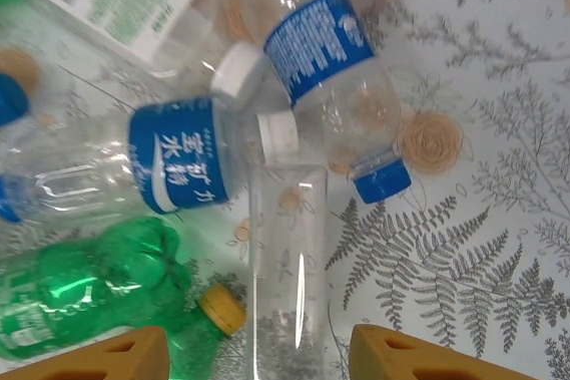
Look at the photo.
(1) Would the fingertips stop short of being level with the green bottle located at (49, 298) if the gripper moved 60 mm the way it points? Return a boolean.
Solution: True
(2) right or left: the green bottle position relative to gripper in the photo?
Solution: Left
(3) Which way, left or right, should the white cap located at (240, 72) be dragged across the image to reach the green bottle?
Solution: Left
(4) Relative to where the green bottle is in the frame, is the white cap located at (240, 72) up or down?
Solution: Up
